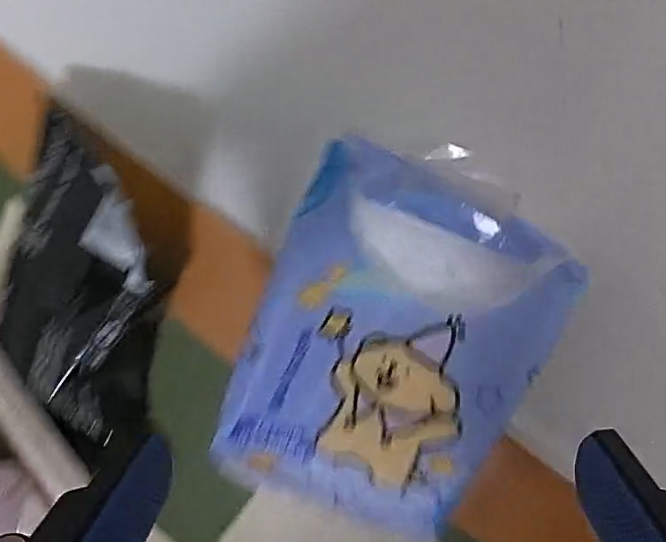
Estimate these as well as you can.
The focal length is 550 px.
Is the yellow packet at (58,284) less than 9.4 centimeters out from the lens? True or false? I can't tell, because I don't see any yellow packet.
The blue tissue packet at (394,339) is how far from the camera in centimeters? 16.7 centimeters.
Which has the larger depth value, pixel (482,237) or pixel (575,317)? Probably pixel (575,317).
